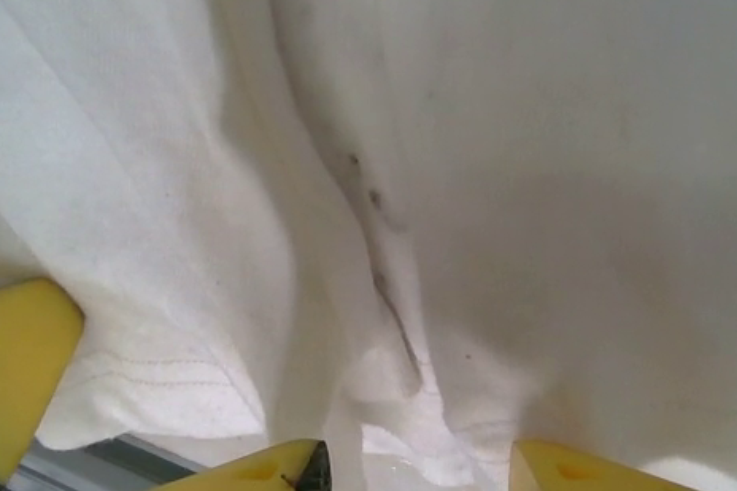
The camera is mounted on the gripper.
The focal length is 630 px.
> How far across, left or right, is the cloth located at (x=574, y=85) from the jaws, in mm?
right by 19
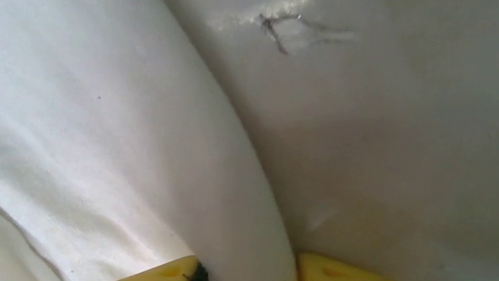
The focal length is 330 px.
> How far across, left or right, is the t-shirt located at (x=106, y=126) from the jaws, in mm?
left by 37
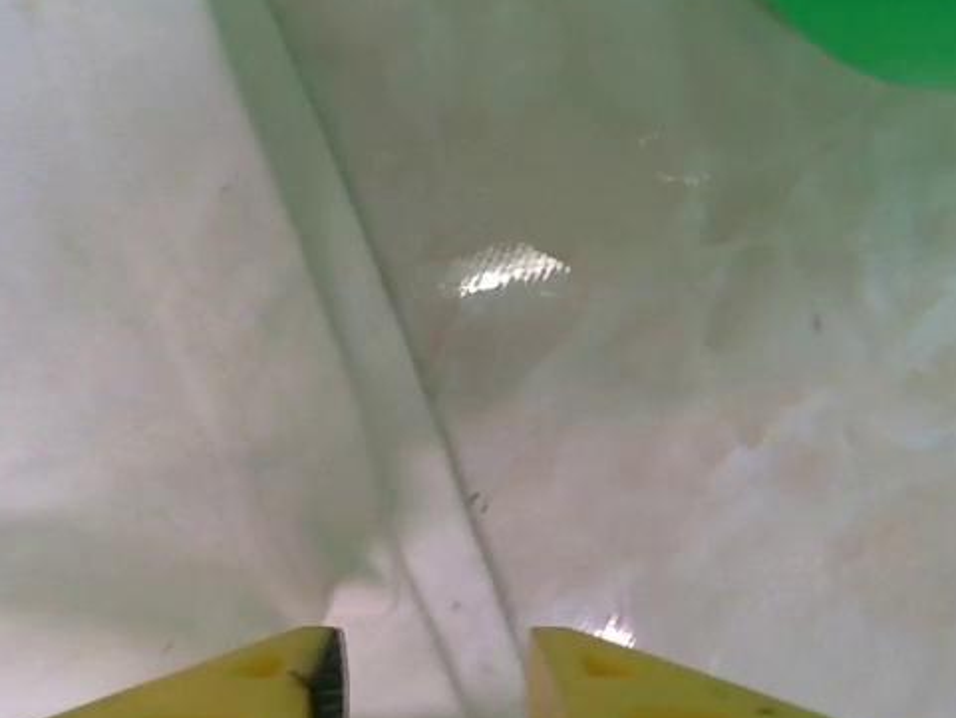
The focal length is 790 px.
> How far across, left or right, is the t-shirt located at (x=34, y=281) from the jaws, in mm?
left by 57
